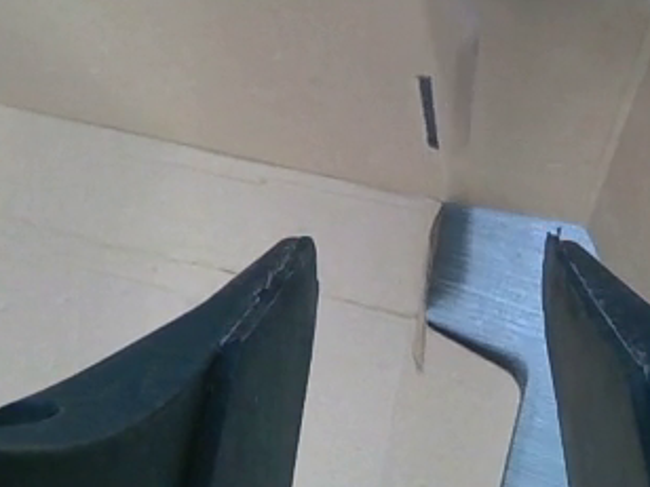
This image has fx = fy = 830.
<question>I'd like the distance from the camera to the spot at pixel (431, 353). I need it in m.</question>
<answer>0.396</answer>
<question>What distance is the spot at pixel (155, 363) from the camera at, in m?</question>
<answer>0.094</answer>
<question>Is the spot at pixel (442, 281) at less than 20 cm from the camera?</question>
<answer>No.</answer>
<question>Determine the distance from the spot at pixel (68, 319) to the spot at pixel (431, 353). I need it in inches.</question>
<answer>7.7</answer>
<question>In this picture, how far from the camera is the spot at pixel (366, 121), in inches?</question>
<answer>12.2</answer>
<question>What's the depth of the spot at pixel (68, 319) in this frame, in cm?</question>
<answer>46.4</answer>
